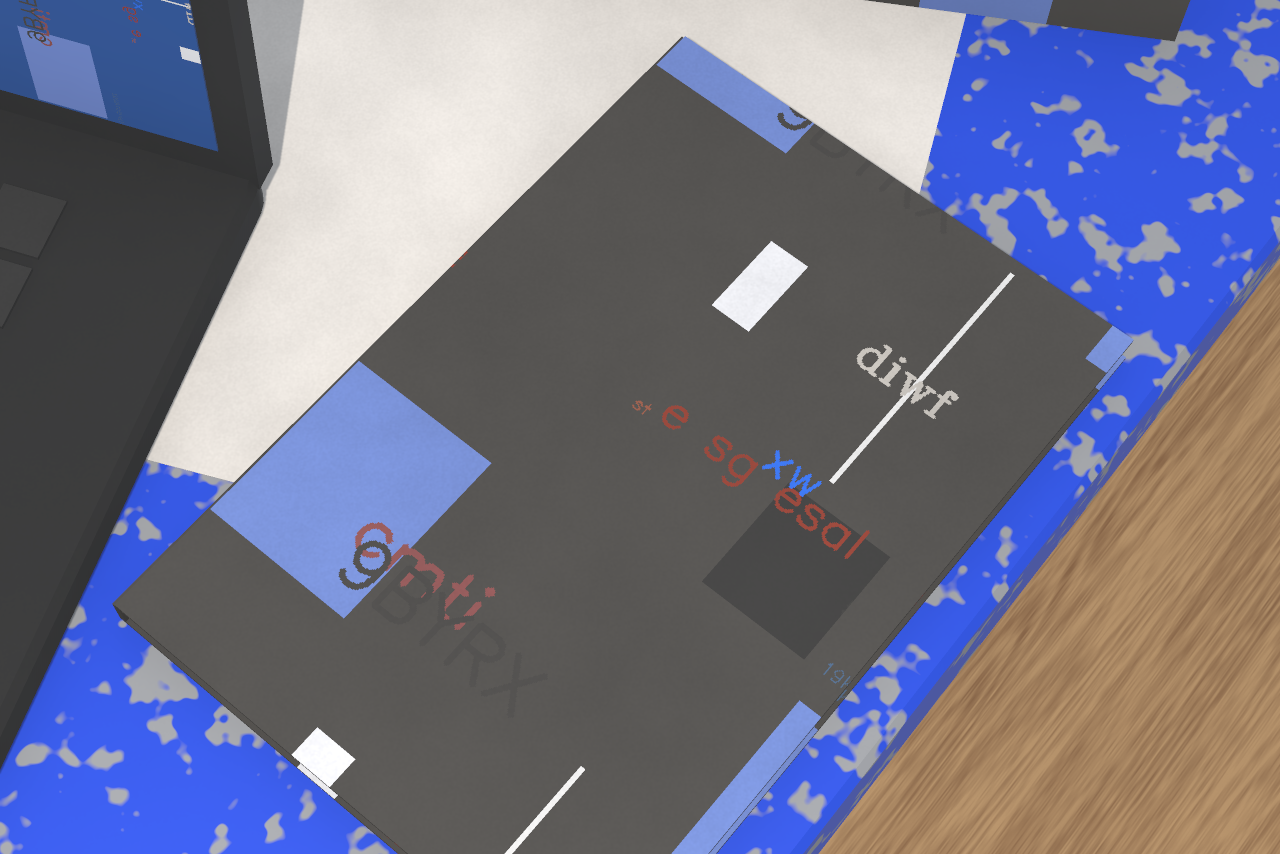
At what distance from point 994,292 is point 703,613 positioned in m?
0.104

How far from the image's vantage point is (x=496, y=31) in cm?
54.5

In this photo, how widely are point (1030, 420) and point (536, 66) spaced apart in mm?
153

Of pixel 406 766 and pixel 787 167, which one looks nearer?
pixel 406 766

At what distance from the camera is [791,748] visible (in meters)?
0.454

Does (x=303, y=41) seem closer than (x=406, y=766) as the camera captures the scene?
No

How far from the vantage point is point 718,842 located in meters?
0.446

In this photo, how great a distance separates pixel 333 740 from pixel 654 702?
2.65 inches

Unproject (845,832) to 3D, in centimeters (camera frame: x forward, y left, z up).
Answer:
(117.5, -11.1, -21.8)

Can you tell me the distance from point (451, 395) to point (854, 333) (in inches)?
3.64

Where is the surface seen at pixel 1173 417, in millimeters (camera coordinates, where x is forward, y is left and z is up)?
(1287, -314, 6)

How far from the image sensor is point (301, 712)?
45.7 centimetres

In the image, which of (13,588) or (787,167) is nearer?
(13,588)

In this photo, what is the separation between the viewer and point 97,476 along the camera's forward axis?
0.477 meters

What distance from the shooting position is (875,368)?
49.3cm

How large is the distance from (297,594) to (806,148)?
161mm

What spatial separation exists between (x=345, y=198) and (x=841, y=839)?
729 millimetres

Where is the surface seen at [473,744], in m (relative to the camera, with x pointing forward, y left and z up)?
(0.454, 0.035, -0.066)

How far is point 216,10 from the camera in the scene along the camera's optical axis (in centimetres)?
46.3

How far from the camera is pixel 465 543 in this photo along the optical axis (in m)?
0.474

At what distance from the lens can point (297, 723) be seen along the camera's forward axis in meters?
0.456
